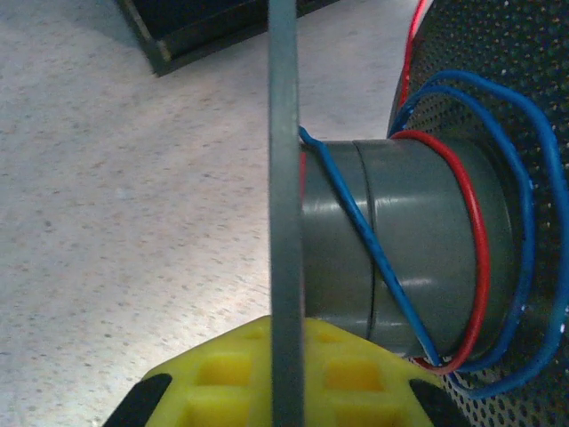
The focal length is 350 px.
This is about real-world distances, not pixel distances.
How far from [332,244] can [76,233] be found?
0.824 feet

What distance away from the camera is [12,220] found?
282 millimetres

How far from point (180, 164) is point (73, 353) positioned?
0.586 ft

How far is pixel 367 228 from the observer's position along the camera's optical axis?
12.0cm

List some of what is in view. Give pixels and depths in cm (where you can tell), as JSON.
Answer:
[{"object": "perforated flange", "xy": [497, 53]}, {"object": "grey hub", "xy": [408, 294], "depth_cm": 12.5}, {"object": "red cable", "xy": [481, 249]}, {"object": "blue cable", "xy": [356, 222]}]

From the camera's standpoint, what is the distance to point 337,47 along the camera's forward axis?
0.32 metres

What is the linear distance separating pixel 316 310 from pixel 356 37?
0.28 m

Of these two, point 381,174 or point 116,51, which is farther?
point 116,51

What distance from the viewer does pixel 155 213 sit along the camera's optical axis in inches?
11.56

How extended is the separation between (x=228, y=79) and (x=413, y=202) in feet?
0.77

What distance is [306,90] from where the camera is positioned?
0.31 m

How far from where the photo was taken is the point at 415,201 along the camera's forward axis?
12.6 centimetres

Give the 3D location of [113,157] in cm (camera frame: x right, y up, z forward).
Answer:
(-14.6, 4.8, 29.3)

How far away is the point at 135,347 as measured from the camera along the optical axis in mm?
285

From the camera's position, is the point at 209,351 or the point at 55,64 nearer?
the point at 209,351

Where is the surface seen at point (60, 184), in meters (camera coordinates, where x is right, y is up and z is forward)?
(-0.188, 0.024, 0.288)

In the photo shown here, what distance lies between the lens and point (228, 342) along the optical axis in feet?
0.25

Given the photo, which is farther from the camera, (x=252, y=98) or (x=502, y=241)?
(x=252, y=98)
